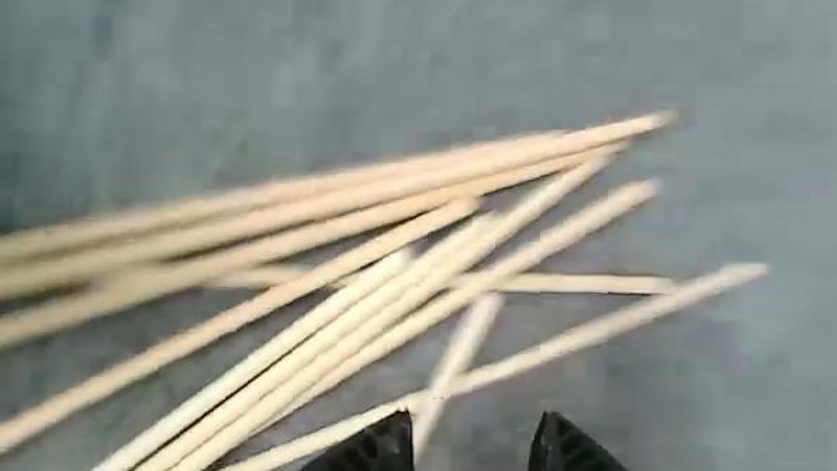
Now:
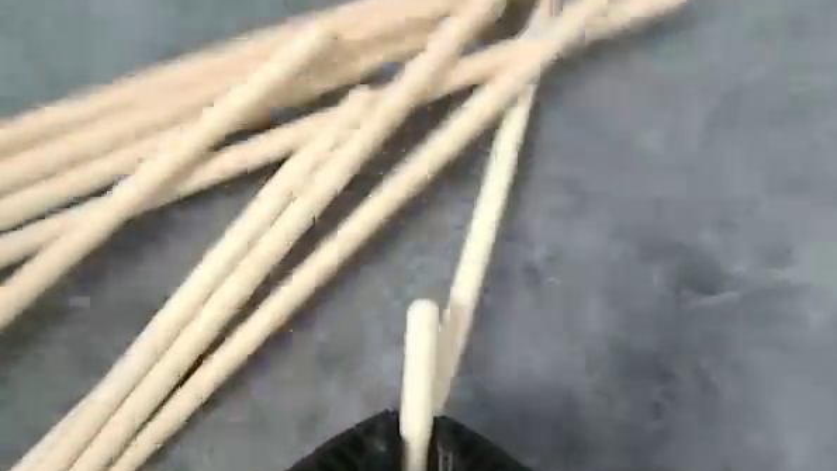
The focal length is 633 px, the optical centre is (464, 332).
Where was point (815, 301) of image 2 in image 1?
[747, 334]
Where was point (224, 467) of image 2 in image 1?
[313, 413]
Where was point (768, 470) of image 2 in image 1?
[705, 459]
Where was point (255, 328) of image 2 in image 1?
[354, 310]
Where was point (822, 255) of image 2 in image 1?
[753, 301]
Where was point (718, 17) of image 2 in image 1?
[692, 126]
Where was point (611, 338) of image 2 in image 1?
[599, 346]
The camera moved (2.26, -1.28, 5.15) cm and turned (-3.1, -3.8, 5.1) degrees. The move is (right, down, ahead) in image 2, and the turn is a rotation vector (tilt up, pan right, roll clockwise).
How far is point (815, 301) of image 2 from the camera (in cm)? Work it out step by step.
Match in image 1: (747, 334)
Lens distortion: small
With the camera's turn undone = (747, 334) rotated by (3.1, 3.8, -5.1) degrees = (797, 271)
Parallax in y = 271 - 301 = -30 px
Pixels from centre = 271 - 332 = -61 px
Depth = (focal length × move down - pixels from centre × move ahead) / parallax = (633 × (-1.28) - (-61) × 5.15) / (-30) = (-810.24 - (-314.15)) / (-30) = -496.09 / (-30) = 16.5 cm
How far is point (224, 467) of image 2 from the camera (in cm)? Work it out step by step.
Match in image 1: (313, 413)
Lens distortion: small
With the camera's turn undone = (313, 413) rotated by (3.1, 3.8, -5.1) degrees = (364, 389)
Parallax in x = 364 - 224 = 140 px
Pixels from centre = 364 - 464 = -100 px
Depth = (focal length × move right - pixels from centre × move ahead) / parallax = (633 × 2.26 - (-100) × 5.15) / 140 = (1430.58 - (-515)) / 140 = 1945.58 / 140 = 13.9 cm
